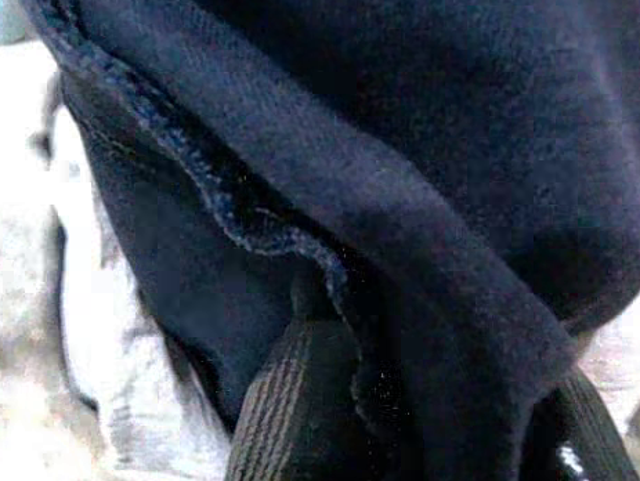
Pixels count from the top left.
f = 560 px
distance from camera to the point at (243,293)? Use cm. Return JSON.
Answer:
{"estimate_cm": 9.9}
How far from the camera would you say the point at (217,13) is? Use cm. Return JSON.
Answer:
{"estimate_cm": 6.4}
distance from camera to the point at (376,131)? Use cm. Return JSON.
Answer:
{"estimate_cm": 6.4}
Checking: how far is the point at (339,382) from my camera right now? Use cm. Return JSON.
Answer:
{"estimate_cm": 6.3}
